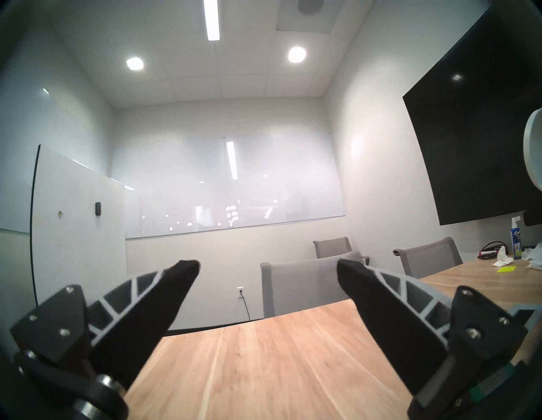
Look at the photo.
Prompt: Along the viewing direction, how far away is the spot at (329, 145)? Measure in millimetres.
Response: 2877 mm

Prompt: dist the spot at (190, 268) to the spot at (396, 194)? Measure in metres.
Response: 2.029 m

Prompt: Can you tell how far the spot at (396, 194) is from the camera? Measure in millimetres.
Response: 1751 mm

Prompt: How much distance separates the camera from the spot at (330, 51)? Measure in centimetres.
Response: 218.1 cm

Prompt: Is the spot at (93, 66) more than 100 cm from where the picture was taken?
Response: yes

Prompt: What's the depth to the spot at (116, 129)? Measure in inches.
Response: 100.0 in

